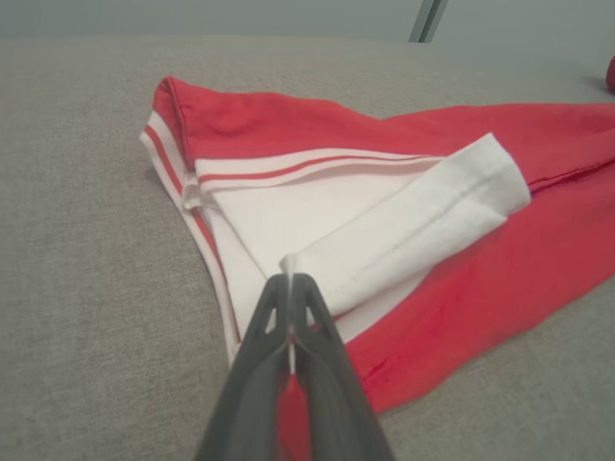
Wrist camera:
Prompt: camera to the spot at pixel <599, 130> distance pls
Report lengths in centimetres. Digits only.
Response: 28.0

Prompt: Need depth of the spot at pixel <586, 160> from the camera. Report lengths in centimetres. Digits only.
Response: 24.2

Prompt: what is distance of the spot at pixel <294, 201> to the camera
Report lengths in centimetres. Digits only.
Response: 16.3

Prompt: Distance of the spot at pixel <45, 252> from camera < 30 cm?
Response: Yes.

Prompt: Could you estimate how far the spot at pixel <113, 308> is from the camera in centimetres? Digits only.
Response: 13.0

Prompt: Give the depth of the spot at pixel <528, 266> relative to the camera. Report lengths in centimetres. Digits only.
Response: 18.0

